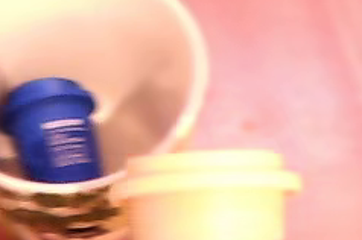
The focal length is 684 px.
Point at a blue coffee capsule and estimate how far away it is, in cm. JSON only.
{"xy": [50, 129], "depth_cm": 23.3}
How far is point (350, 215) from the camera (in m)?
0.27
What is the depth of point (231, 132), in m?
0.28
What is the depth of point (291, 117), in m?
0.29
